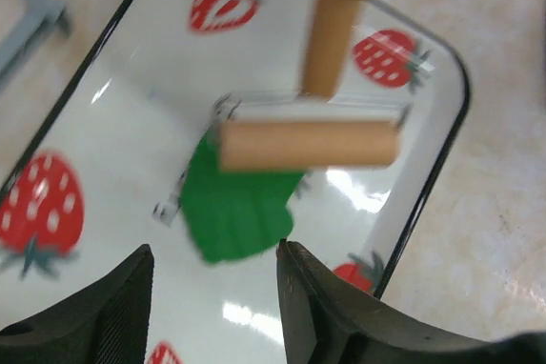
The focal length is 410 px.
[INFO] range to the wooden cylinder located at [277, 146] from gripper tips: 102 millimetres
